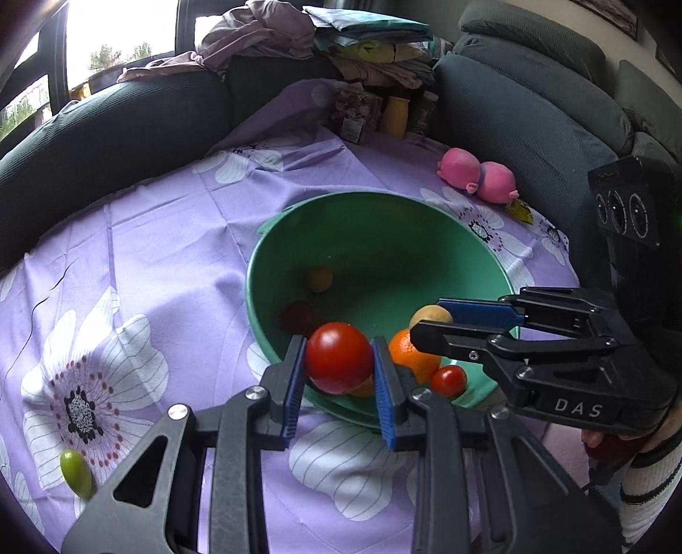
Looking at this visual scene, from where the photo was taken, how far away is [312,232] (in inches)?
9.10

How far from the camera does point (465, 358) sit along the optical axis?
108 mm

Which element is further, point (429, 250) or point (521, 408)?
point (429, 250)

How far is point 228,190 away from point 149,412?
0.995ft

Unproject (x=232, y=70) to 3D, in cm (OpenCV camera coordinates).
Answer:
(-22.8, -43.5, 37.7)

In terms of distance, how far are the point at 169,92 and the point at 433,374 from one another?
601 millimetres

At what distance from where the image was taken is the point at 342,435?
0.140 meters

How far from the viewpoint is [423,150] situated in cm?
57.2

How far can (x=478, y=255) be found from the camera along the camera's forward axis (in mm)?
215

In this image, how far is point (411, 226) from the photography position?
9.84 inches

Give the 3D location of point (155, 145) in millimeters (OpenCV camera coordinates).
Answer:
(-350, -252, 348)

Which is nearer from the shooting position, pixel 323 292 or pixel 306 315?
pixel 306 315

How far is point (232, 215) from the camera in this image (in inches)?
11.91

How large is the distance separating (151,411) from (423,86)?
2.724 feet

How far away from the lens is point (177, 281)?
0.221 m

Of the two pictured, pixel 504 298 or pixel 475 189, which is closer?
pixel 504 298

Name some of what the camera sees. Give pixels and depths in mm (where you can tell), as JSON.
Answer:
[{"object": "small green oval fruit", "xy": [75, 473]}, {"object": "shiny red round tomato", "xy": [338, 357], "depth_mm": 99}, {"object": "deep green plastic bowl", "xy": [383, 222], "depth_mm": 252}, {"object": "round purple flowered tablecloth", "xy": [170, 255], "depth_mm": 253}]

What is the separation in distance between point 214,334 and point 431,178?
1.555 ft
